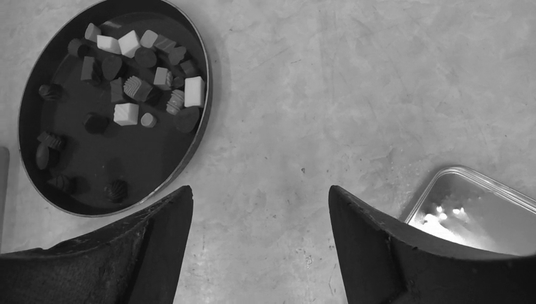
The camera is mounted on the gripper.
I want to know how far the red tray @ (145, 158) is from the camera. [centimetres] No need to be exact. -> 35 cm
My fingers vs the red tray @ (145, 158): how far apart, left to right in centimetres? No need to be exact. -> 15 cm left
